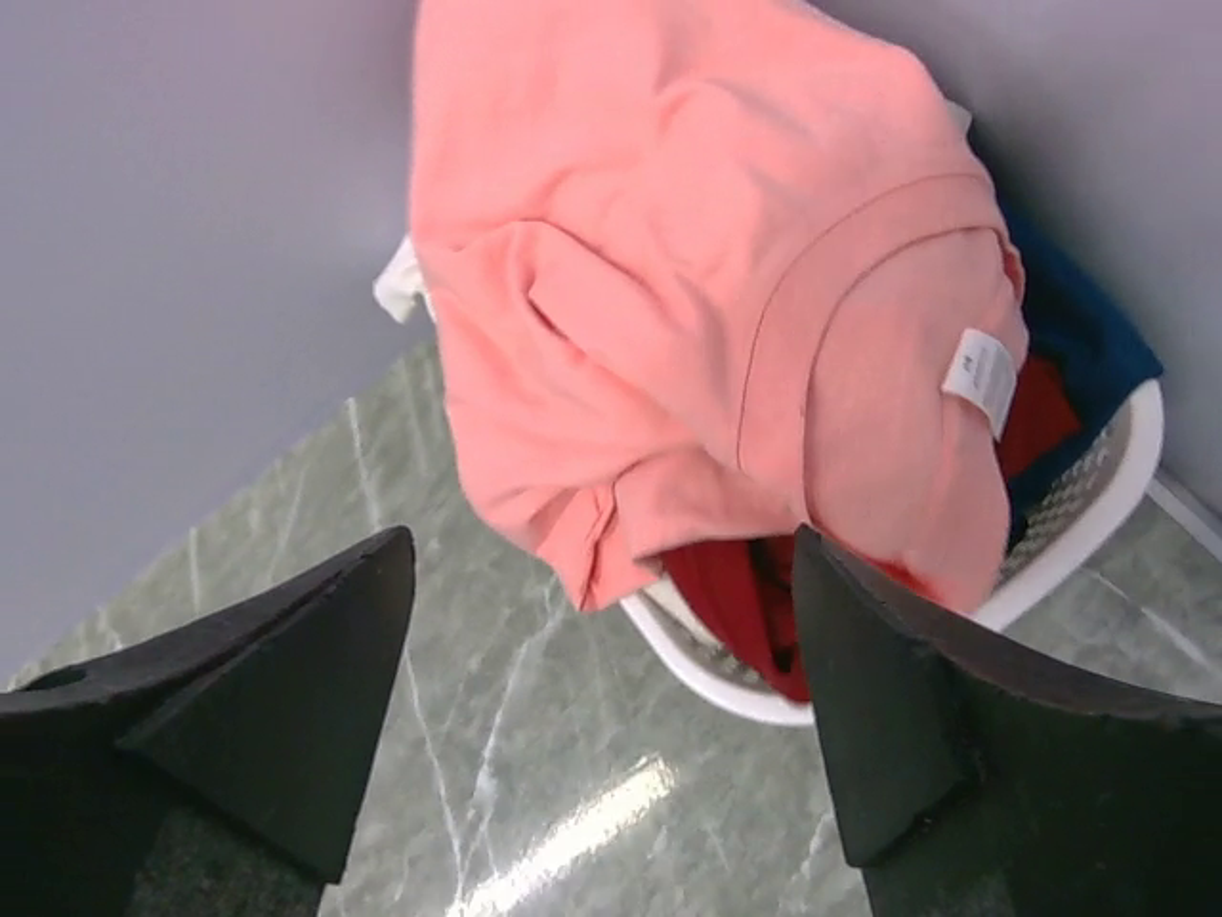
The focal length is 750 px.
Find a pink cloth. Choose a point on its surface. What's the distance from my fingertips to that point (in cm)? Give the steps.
Where the fingertips would meet: pixel (598, 548), depth: about 14.9 cm
Pink cloth: pixel (711, 230), depth: about 25.5 cm
Ahead = object depth - fingertip depth = 25.5 - 14.9 = 10.6 cm
Right of the fingertips: about 3.4 cm
Down from the fingertips: about -9.5 cm
Distance = sqrt(ahead^2 + right^2 + down^2) = sqrt(10.6^2 + 3.4^2 + (-9.5)^2) = 14.6 cm
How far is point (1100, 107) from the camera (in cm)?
27.1
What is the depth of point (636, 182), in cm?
27.3
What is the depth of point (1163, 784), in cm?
4.8
